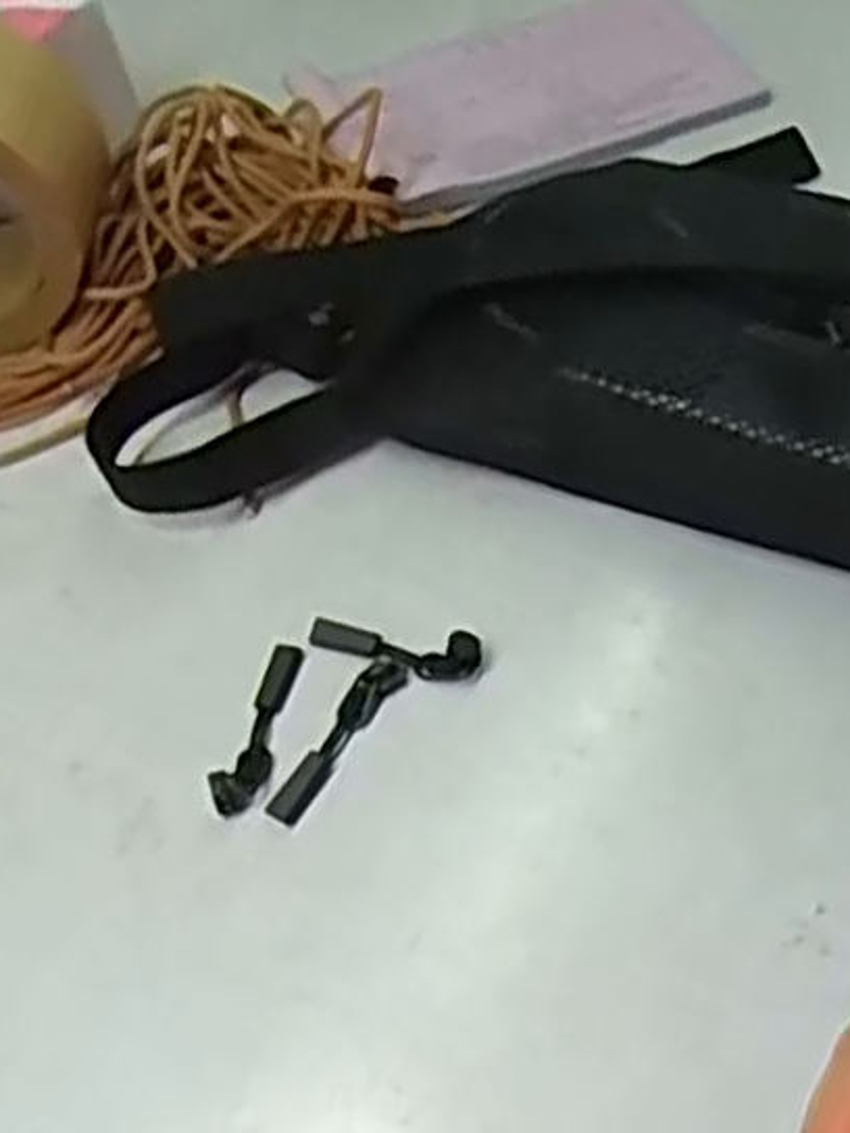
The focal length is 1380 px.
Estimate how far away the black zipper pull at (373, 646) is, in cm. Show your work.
Endpoints: (308, 642), (483, 657)
Real size ≈ 5.7 cm
Apparent size = sqrt((483 - 308)^2 + (657 - 642)^2) = 176 px
Depth = focal length * real size / apparent size = 1380 * 5.7 / 176 = 44.7 cm
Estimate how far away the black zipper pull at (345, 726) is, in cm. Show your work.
Endpoints: (396, 661), (273, 817)
Real size ≈ 6.2 cm
Apparent size = sqrt((396 - 273)^2 + (817 - 661)^2) = 199 px
Depth = focal length * real size / apparent size = 1380 * 6.2 / 199 = 43.0 cm
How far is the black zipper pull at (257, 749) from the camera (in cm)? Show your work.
Endpoints: (304, 651), (219, 815)
Real size ≈ 5.8 cm
Apparent size = sqrt((304 - 219)^2 + (815 - 651)^2) = 185 px
Depth = focal length * real size / apparent size = 1380 * 5.8 / 185 = 43.3 cm
